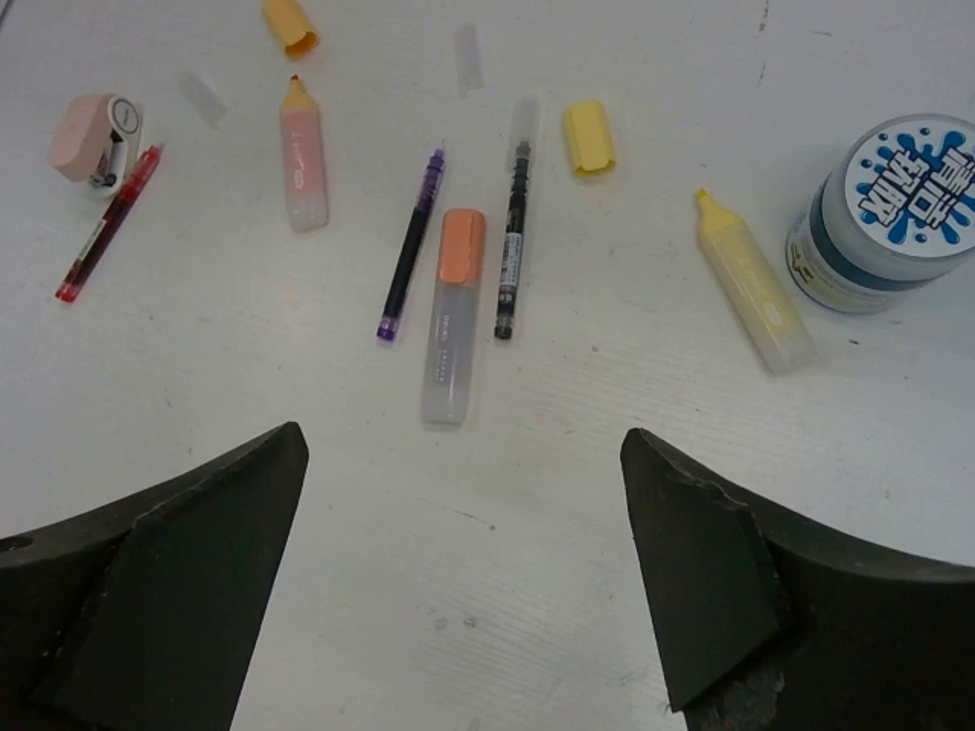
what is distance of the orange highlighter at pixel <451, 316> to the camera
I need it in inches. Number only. 12.6
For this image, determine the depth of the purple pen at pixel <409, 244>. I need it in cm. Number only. 33.7
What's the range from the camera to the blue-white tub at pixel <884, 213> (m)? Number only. 0.232
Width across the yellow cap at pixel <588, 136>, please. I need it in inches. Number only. 1.0
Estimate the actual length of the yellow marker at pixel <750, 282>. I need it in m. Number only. 0.105
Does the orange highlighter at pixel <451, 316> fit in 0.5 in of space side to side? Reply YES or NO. NO
